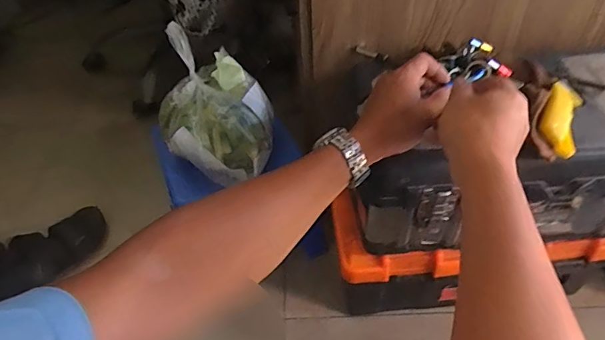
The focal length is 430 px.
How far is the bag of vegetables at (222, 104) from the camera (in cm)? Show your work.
Edge pixels: (171, 22), (259, 174)
Physical size: about 26.7 cm
Size in the image = sqrt((259 - 171)^2 + (174 - 22)^2) = 176 px
Distance = focal length * physical size / size in the image = 430 * 26.7 / 176 = 65.2 cm
